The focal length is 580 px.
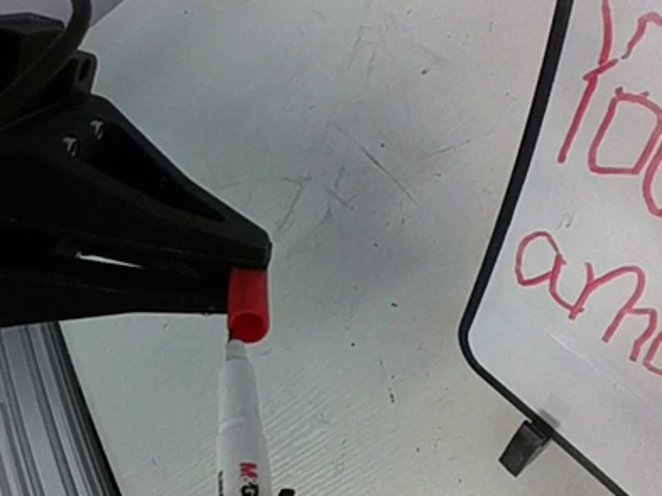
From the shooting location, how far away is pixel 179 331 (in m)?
0.381

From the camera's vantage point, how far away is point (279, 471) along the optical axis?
32.0cm

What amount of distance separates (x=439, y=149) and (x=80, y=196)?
273 mm

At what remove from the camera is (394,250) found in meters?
0.353

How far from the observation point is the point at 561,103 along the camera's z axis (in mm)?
193

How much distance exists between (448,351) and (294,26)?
0.297 metres

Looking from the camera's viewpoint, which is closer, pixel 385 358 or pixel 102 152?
pixel 102 152

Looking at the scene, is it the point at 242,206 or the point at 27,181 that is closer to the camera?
the point at 27,181

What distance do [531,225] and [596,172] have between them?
0.040 m

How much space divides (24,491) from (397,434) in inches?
10.64

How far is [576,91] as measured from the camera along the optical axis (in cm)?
18.7

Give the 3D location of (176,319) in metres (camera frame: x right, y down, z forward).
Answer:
(-0.105, 0.050, 0.386)

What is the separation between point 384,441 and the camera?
0.309 m

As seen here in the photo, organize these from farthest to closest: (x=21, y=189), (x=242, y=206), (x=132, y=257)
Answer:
(x=242, y=206), (x=132, y=257), (x=21, y=189)

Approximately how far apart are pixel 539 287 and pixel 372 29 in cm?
27.3

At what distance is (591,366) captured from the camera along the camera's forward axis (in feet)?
0.747

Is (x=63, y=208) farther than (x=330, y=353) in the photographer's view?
No

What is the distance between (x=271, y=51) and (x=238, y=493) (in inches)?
16.51

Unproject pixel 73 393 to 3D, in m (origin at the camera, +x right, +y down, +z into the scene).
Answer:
(-0.188, 0.110, 0.392)

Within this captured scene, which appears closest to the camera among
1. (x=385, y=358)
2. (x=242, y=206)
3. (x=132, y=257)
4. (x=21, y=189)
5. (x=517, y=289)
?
(x=21, y=189)

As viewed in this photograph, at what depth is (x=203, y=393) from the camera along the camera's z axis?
355 mm

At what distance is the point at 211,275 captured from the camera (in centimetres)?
16.3

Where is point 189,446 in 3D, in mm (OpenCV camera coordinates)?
(-86, 126, 344)
